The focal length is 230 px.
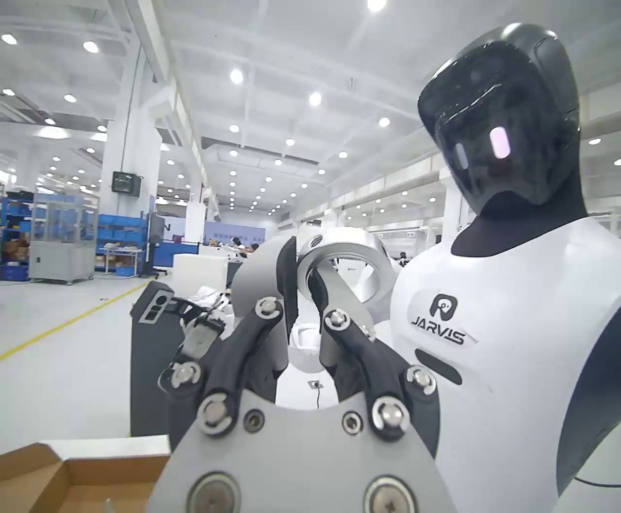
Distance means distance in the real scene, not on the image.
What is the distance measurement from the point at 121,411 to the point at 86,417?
207mm

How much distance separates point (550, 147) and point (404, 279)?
0.253 metres

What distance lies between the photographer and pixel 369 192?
26.336ft

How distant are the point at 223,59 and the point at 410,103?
4053 mm

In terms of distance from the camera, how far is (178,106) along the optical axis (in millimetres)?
5355

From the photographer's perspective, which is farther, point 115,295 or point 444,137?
point 115,295

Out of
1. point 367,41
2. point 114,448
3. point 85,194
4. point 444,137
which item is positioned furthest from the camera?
point 85,194

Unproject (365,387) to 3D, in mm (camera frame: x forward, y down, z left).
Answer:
(69, 38, -19)

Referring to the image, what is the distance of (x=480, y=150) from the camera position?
29.2cm

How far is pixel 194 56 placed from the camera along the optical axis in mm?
4464

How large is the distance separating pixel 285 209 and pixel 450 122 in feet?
27.702

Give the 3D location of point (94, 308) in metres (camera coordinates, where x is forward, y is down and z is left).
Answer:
(3.494, 0.766, 3.287)

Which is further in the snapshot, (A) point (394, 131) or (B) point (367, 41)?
(A) point (394, 131)

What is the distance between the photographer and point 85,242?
200.38 inches

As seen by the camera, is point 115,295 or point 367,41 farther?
point 115,295

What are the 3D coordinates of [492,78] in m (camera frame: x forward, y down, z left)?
(0.240, -0.205, -0.215)

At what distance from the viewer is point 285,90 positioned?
198.51 inches

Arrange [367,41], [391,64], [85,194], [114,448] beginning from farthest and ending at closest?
1. [85,194]
2. [391,64]
3. [367,41]
4. [114,448]

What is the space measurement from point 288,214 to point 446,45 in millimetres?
6052

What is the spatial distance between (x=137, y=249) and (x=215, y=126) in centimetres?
405.3

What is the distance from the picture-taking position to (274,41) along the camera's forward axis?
3.990 metres

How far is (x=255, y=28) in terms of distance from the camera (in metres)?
3.804

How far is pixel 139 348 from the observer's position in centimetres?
110.9
